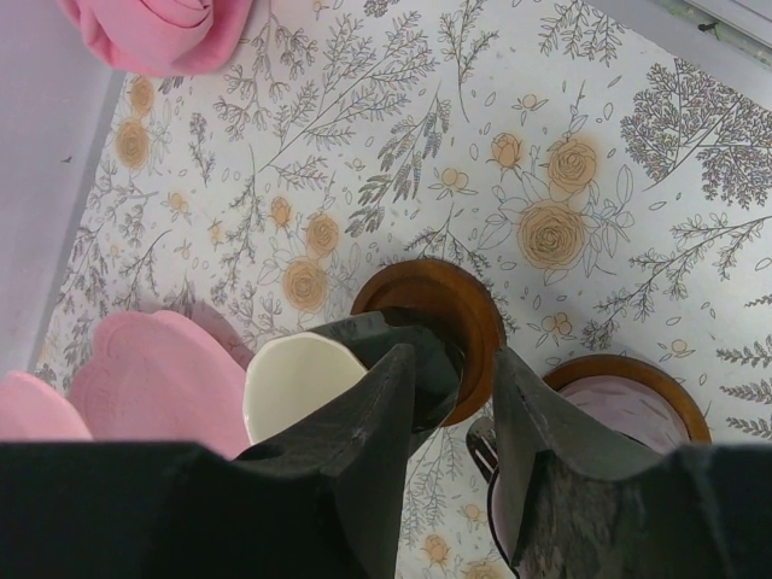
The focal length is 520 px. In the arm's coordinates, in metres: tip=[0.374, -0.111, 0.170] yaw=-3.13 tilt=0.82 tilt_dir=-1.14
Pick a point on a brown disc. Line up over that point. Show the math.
Brown disc: at (422, 284)
Spot straight below the gripper: (571, 289)
Offset right in the picture ≈ -0.089 m
Offset up in the picture ≈ 0.001 m
Picture right, in the arm's axes = (cos(yaw), sin(yaw)) = (cos(-3.13), sin(-3.13)) = (-1.000, -0.012)
Picture up, in the arm's axes = (-sin(yaw), cos(yaw)) = (0.012, -1.000)
Move = offset right × picture right + offset up × picture up = -0.089 × (-1.000, -0.012) + 0.001 × (0.012, -1.000) = (0.089, 0.000) m
Target = tip + move = (0.374, -0.111) + (0.089, 0.000) = (0.463, -0.111) m
Length of the move = √(0.089² + 0.000²) = 0.089 m
Lined up before moving (within 0.02 m)? 0.089 ≥ 0.02, so no
